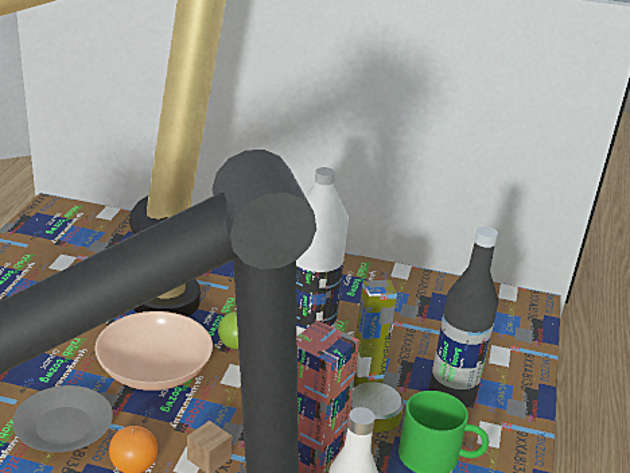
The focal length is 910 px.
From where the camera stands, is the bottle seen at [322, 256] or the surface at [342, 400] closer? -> The surface at [342, 400].
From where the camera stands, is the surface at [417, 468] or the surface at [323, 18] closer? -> The surface at [417, 468].
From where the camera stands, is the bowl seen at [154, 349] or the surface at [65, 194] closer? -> The bowl seen at [154, 349].
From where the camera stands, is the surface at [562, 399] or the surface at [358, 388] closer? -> The surface at [358, 388].
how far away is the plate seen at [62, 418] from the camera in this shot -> 4.4ft.
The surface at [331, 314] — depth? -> 5.0ft.
